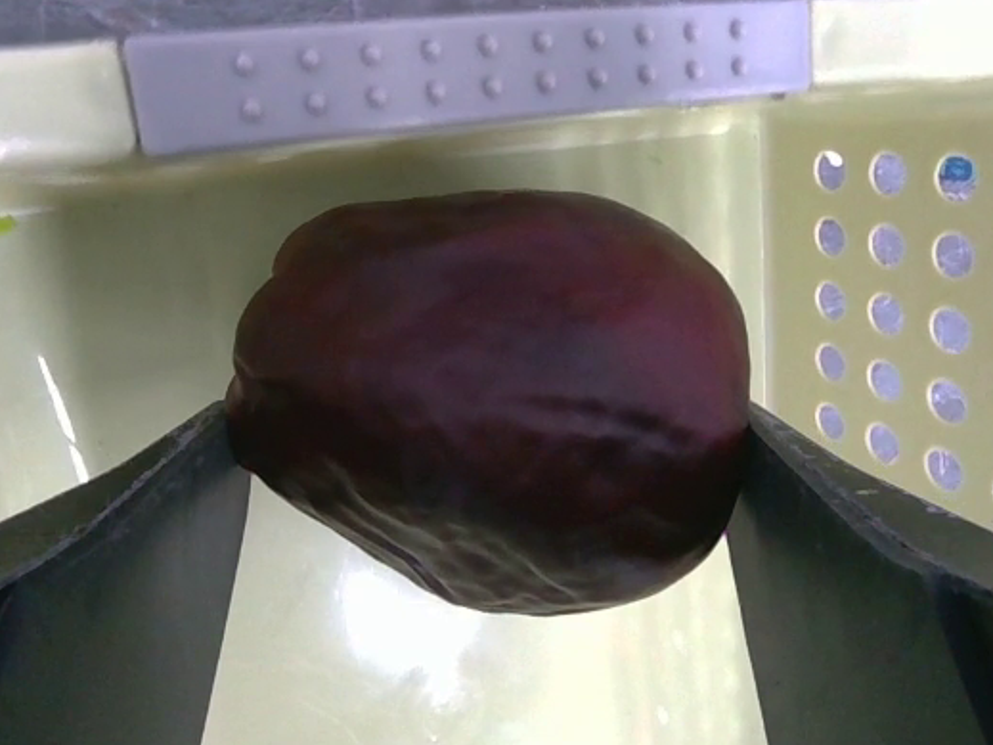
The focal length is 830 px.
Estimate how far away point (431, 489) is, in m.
0.112
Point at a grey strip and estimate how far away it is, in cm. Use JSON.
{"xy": [469, 73], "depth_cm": 8.8}
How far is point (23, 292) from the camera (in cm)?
15.0
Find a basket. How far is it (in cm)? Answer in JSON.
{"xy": [938, 293], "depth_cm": 16.0}
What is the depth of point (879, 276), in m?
0.173
